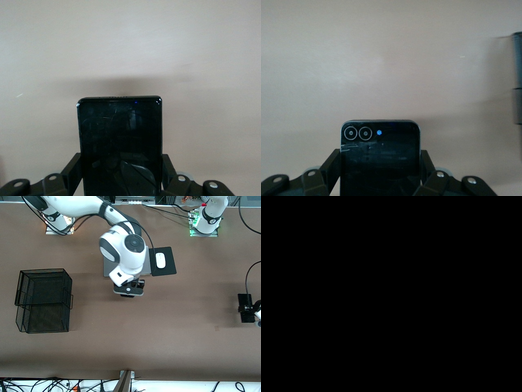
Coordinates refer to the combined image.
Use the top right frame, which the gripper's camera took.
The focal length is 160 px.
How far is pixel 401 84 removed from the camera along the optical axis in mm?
365

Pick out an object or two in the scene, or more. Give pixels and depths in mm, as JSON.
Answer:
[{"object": "squarish phone", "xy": [379, 150], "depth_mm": 141}]

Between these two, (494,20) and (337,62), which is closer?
(337,62)

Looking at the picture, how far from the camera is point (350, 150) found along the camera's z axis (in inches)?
5.55

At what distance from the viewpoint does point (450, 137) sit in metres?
0.376

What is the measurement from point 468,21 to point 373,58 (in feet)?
0.798

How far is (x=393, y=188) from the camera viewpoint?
137mm

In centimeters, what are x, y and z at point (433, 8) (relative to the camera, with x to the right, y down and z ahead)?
(9.7, -21.2, 36.8)

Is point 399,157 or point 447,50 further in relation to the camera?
point 447,50

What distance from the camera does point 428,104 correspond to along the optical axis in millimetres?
371

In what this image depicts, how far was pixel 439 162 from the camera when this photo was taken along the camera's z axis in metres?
0.376

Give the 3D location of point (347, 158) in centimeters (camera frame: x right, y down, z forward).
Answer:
(-4.0, 5.3, 14.0)

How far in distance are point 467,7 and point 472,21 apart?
3.5 centimetres

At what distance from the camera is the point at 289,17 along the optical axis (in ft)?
1.130

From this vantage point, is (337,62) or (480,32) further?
(480,32)

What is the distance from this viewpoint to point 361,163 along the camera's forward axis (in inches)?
5.50

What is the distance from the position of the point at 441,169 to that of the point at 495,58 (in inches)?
11.65

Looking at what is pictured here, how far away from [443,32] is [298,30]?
0.329 m
